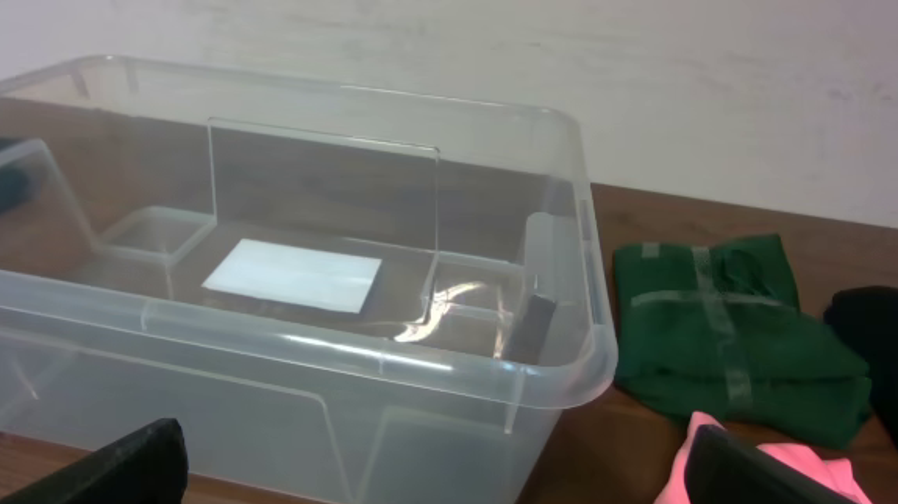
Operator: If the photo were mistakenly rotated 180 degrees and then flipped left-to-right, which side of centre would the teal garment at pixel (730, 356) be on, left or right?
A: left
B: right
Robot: B
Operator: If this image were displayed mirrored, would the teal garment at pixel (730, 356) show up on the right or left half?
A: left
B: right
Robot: A
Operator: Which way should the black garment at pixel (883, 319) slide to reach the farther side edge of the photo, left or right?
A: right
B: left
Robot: B
